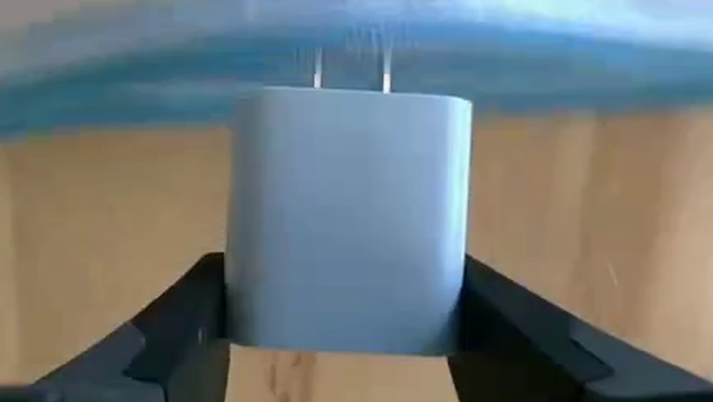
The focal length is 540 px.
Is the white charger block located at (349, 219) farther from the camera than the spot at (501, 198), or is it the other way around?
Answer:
the spot at (501, 198)
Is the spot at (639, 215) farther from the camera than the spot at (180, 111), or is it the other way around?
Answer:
the spot at (639, 215)
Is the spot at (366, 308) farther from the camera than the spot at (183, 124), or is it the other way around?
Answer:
the spot at (183, 124)
